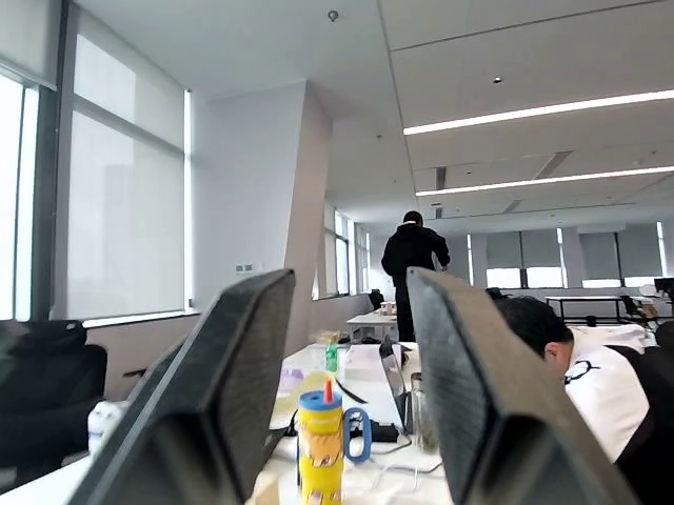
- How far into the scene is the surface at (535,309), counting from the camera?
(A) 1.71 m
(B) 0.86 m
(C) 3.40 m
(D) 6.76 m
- B
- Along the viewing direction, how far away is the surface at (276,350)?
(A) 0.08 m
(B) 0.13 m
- A
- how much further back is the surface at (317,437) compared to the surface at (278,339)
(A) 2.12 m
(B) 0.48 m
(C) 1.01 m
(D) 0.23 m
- B
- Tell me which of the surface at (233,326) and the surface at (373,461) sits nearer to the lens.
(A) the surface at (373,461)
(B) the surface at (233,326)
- B
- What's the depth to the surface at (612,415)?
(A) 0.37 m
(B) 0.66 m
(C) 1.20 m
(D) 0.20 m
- B
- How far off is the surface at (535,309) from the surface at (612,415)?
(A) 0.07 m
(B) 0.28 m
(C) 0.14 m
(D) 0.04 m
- B
